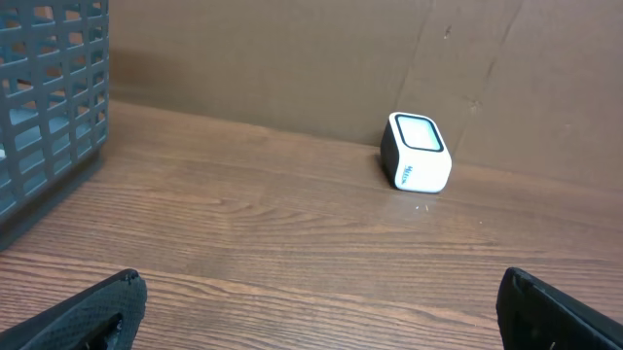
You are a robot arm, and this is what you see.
| the spot at pixel <486, 30> or the spot at pixel <146, 183> farther away | the spot at pixel <486, 30> |
| the spot at pixel <146, 183> to the spot at pixel <238, 126> dist | 23.4 cm |
| camera range to the spot at pixel <238, 126> | 59.5 cm |
